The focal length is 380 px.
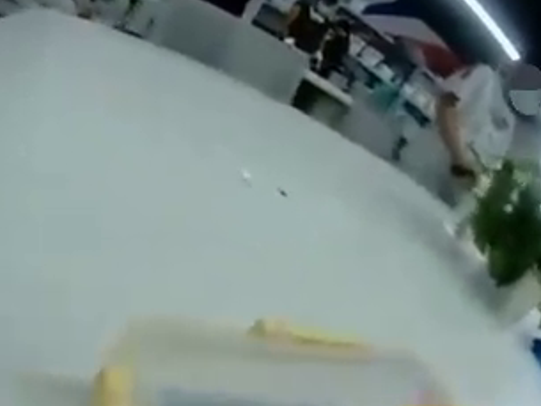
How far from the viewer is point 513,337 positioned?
24.15 inches

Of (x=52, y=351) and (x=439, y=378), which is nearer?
(x=52, y=351)

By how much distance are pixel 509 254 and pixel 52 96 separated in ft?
2.638

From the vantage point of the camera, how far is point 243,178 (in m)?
0.443

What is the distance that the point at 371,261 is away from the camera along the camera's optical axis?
1.502 feet

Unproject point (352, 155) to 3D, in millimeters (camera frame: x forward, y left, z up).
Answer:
(967, -214, 128)

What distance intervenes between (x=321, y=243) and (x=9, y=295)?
32.0cm

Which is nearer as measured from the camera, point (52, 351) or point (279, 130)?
point (52, 351)

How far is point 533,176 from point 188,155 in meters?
0.701

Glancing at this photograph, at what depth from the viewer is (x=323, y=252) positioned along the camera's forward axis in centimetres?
40.0

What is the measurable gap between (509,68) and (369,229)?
1443mm

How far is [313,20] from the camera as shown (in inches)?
142.53

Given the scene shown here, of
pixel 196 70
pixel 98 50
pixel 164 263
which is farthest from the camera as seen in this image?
pixel 196 70

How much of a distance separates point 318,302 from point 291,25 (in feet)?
12.373

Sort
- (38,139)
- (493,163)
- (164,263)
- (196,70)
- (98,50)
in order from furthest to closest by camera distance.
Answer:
(493,163) > (196,70) > (98,50) > (38,139) > (164,263)

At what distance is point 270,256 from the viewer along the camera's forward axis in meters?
0.333

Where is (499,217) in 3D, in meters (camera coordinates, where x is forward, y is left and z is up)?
(0.673, -0.474, -0.012)

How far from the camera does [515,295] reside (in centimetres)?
62.2

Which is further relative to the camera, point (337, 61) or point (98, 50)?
point (337, 61)

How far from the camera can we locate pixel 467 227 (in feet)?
2.868

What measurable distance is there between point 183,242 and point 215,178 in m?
0.135

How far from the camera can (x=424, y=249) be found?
0.655 metres

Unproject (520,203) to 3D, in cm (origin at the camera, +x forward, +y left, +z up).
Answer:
(63.3, -50.2, 1.9)
